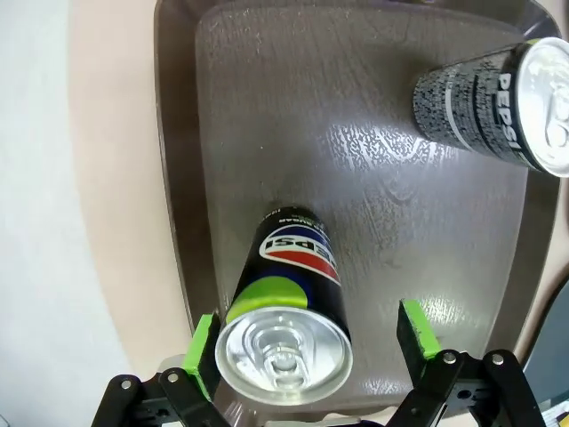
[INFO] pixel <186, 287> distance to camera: 23.0 centimeters.
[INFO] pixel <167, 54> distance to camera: 17.8 centimeters.
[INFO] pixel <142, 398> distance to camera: 8.5 centimeters.
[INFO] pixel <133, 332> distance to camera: 25.6 centimeters.
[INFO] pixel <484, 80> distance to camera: 10.4 centimeters.
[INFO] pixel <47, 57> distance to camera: 18.5 centimeters.
